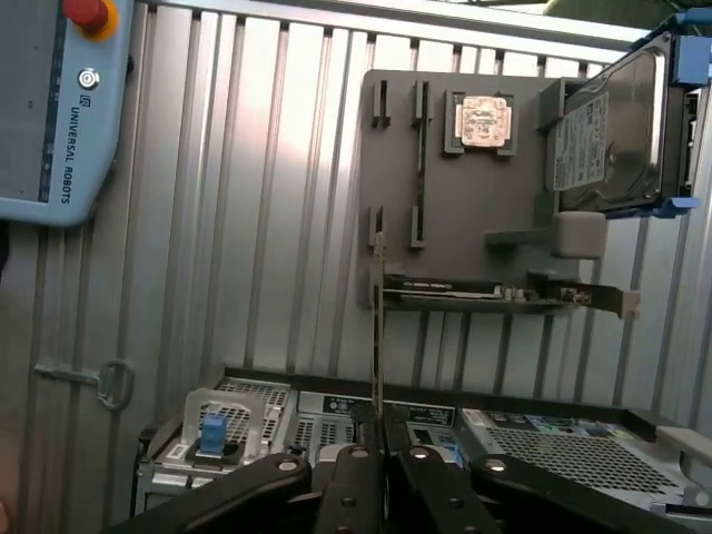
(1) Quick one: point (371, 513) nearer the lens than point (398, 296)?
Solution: Yes.
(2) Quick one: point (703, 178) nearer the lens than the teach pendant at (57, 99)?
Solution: No.
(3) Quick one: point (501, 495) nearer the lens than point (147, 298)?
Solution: Yes.
